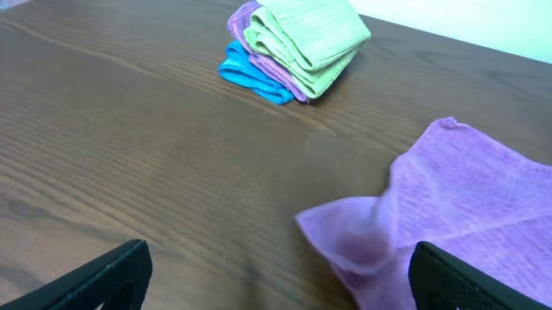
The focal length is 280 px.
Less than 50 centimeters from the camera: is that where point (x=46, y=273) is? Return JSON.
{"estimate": true}

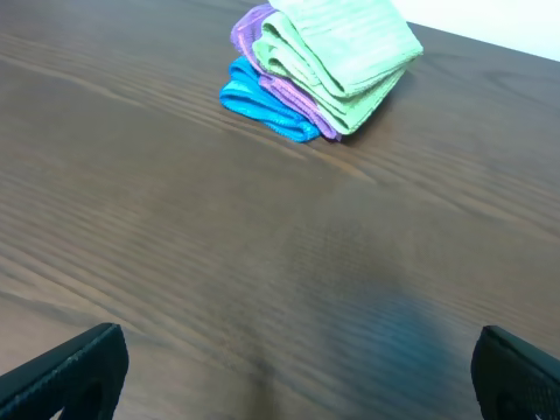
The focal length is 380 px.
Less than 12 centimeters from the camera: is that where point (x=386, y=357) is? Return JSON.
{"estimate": false}

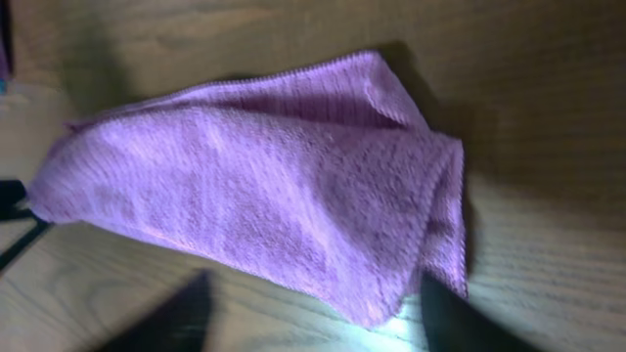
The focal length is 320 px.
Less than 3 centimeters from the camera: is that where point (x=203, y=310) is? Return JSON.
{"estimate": false}

